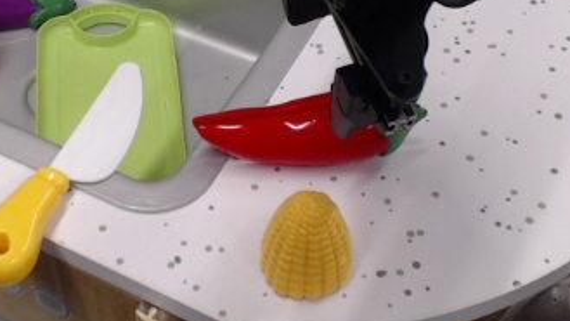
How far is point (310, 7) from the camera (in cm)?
43.0
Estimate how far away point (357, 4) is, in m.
0.356
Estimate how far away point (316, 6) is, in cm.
43.0
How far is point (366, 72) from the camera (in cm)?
36.1
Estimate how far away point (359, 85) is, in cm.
35.9
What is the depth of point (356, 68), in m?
0.367
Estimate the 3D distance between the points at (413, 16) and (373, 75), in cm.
2.4
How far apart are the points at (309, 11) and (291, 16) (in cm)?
0.7
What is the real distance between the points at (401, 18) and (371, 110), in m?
0.036
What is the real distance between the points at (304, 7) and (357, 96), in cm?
7.9
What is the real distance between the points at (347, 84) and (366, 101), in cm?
0.9
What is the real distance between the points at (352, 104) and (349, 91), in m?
0.006
